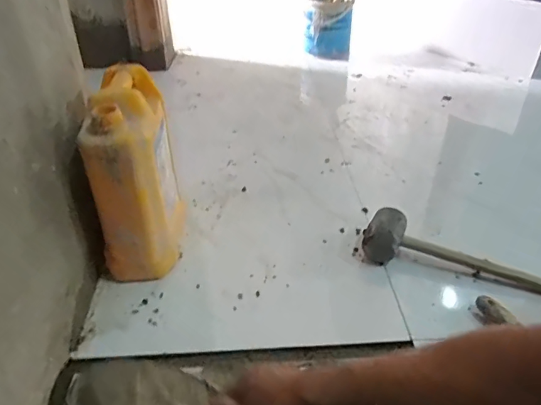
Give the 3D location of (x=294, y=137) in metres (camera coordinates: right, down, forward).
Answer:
(0.059, -0.162, 1.144)

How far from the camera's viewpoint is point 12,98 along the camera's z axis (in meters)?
0.49

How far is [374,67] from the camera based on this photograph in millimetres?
1624

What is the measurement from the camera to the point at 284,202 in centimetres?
94.8

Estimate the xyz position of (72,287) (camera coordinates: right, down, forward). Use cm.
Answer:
(-27.7, 11.9, 64.2)

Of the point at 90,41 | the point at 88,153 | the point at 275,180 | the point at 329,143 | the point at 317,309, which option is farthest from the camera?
the point at 90,41

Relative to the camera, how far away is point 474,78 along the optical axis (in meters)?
1.51

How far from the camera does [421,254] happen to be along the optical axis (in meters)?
0.77

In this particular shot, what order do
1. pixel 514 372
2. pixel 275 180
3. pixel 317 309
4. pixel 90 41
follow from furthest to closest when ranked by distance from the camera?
pixel 90 41 → pixel 275 180 → pixel 317 309 → pixel 514 372

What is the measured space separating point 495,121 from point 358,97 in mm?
440

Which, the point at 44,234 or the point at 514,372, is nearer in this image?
the point at 514,372

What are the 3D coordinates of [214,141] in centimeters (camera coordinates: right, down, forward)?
(-15.0, -16.3, 122.2)

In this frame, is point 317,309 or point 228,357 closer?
point 228,357

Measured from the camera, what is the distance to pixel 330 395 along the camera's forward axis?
1.214ft

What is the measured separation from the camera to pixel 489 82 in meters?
1.49

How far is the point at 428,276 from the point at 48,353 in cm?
56.6

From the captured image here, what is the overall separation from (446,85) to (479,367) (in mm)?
1354

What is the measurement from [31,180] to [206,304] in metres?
0.31

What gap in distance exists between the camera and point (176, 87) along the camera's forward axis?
1519 mm

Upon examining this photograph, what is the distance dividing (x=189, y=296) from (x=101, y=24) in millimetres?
1318

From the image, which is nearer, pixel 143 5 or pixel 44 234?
pixel 44 234

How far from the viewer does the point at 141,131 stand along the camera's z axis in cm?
64.4

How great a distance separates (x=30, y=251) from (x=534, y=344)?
497 mm
